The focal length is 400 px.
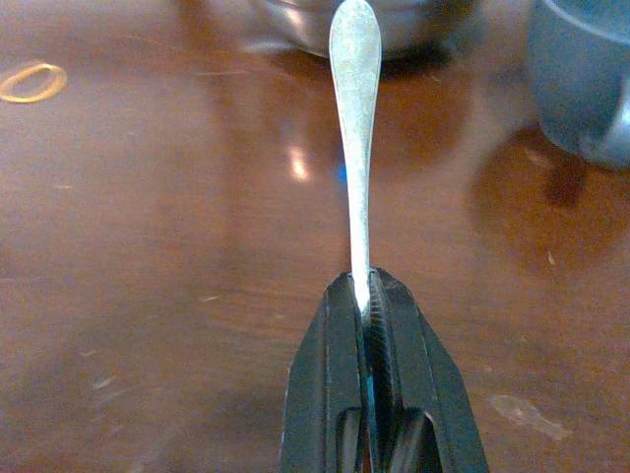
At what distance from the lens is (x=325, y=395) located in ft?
0.216

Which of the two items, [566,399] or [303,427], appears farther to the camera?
[566,399]

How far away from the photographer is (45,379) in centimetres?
14.1

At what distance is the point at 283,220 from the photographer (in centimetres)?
18.2

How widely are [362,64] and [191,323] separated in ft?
0.360

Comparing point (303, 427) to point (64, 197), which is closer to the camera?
point (303, 427)

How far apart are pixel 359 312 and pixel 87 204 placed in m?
0.161

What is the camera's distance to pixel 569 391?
128mm

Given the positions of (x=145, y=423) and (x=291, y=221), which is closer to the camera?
(x=145, y=423)

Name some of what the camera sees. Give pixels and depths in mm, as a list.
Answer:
- silver metal utensil (355, 118): 113 mm

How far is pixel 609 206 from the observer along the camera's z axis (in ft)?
0.575

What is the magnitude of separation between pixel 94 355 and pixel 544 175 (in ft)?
0.678

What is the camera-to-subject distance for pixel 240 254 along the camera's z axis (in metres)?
0.171

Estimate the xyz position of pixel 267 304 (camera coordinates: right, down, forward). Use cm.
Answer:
(-1.9, 2.8, 15.8)

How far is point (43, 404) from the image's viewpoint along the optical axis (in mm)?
135

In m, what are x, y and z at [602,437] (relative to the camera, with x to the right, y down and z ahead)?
(0.087, 0.062, 0.121)

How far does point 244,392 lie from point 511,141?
17.3cm

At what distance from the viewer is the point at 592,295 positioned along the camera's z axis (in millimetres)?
150
